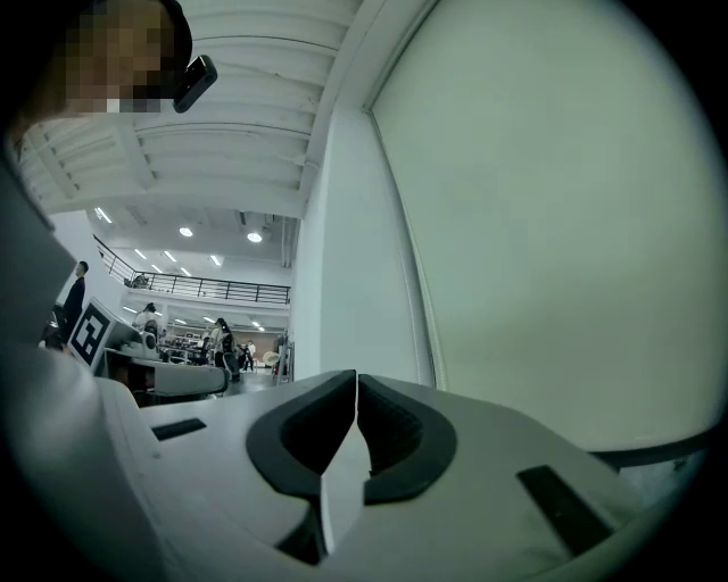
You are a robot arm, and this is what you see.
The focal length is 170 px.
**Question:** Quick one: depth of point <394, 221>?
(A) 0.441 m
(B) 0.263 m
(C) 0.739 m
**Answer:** A

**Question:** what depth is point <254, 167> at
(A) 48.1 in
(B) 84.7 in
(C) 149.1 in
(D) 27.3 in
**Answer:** A

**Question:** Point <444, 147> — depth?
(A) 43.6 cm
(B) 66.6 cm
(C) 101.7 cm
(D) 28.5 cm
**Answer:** D

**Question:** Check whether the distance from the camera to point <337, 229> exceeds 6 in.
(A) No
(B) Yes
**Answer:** B

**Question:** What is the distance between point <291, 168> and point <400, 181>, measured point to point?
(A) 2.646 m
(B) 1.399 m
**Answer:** B

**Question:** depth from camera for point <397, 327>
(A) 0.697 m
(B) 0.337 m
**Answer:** B

